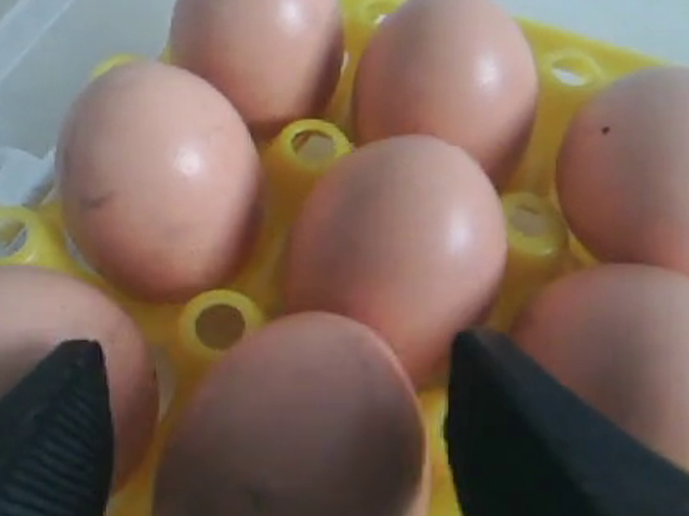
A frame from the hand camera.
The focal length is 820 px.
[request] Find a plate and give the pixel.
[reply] no plate in view
